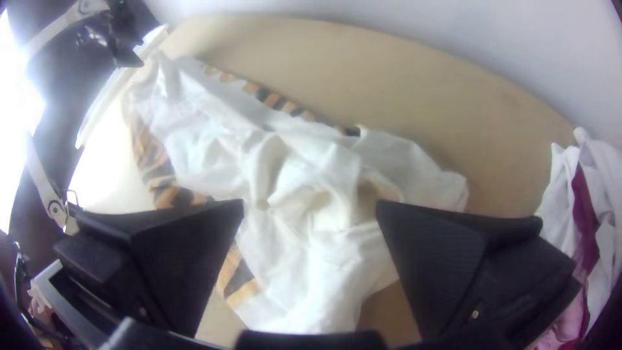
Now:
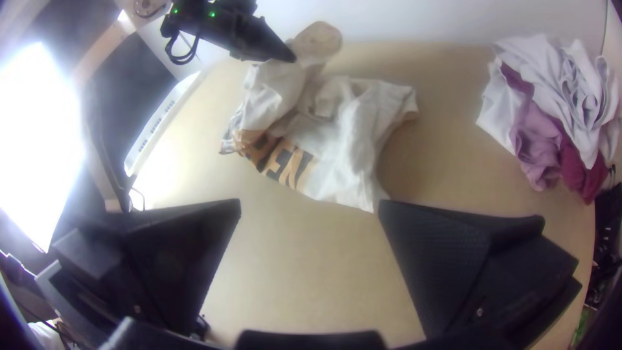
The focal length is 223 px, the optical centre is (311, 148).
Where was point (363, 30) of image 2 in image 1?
[383, 11]
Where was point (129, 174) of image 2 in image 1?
[76, 146]
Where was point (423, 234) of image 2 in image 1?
on the gripper
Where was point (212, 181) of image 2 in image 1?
[132, 206]
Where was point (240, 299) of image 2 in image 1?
out of view
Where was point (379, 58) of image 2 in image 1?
[400, 70]
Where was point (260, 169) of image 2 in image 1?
hidden
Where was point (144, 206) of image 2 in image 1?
[82, 196]
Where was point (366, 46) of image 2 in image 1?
[383, 41]
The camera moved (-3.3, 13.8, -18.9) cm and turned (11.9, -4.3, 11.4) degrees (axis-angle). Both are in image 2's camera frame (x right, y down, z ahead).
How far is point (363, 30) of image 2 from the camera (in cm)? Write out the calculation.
Match in image 1: (383, 11)
Lens distortion: too large to triangulate
Depth ≈ 59.8 cm
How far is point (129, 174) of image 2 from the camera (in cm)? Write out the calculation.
Match in image 1: (76, 146)
Lens distortion: too large to triangulate
Depth ≈ 64.9 cm
